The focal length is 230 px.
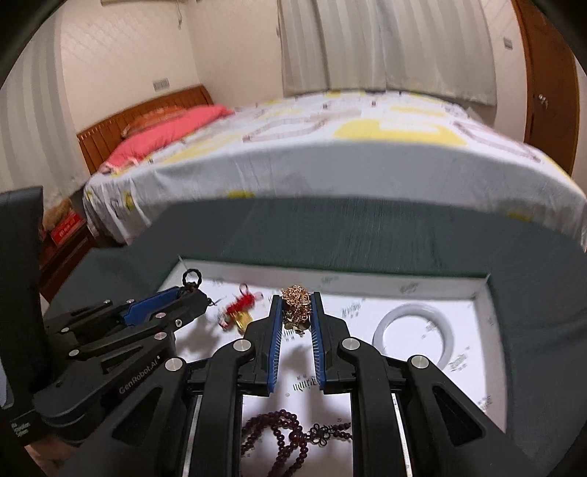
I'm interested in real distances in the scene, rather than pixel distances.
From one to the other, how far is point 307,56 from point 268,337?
1838mm

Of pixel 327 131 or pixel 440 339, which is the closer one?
pixel 440 339

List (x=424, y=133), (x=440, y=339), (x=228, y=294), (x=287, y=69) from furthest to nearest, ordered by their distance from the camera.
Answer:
(x=287, y=69)
(x=424, y=133)
(x=228, y=294)
(x=440, y=339)

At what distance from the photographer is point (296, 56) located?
4.069 ft

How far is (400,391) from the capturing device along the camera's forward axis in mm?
58

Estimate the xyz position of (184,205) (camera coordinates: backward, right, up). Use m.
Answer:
(-0.493, -0.274, 0.099)

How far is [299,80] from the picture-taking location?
1.38 m

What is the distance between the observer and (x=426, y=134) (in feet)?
1.11

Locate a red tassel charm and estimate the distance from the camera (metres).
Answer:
(240,312), 0.195 metres

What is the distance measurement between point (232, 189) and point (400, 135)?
35.8 cm

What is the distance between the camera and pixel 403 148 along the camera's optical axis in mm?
310

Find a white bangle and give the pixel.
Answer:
(412, 336)

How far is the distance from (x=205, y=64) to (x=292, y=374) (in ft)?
7.88

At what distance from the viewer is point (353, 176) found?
36.3cm

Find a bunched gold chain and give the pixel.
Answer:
(296, 302)

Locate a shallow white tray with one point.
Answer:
(481,297)

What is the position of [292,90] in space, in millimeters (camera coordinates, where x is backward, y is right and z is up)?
(-1459, -31, 1217)

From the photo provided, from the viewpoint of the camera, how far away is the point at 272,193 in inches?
17.01

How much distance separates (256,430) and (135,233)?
0.93m

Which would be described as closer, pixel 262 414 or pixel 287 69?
pixel 262 414

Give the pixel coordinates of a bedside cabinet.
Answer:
(67, 245)

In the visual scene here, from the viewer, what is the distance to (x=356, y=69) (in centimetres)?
117.8

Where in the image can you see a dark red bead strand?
(286,436)
